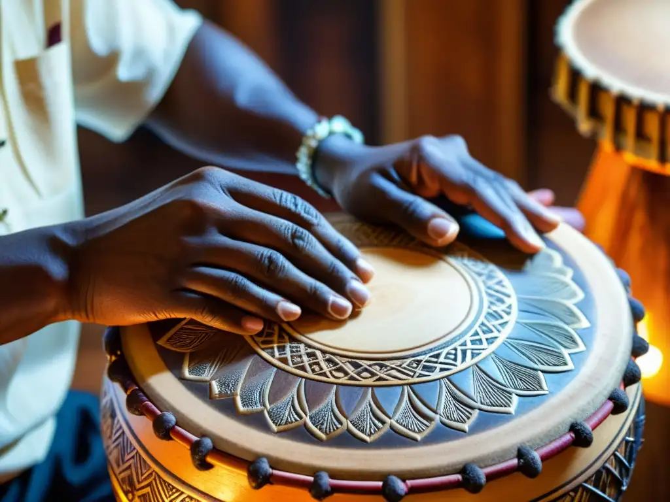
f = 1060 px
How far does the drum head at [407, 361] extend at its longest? 0.295 m
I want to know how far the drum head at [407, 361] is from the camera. 0.653 m
